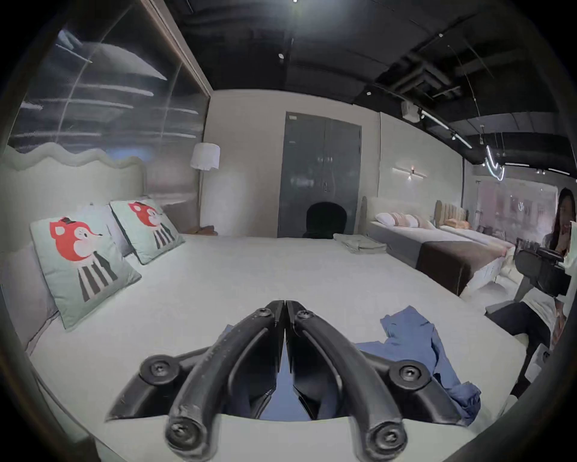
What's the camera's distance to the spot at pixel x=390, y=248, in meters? Approximately 2.189 m.
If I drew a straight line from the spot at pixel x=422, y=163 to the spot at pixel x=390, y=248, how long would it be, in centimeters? Approximately 257.8 cm.
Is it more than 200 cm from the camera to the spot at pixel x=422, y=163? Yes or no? Yes.
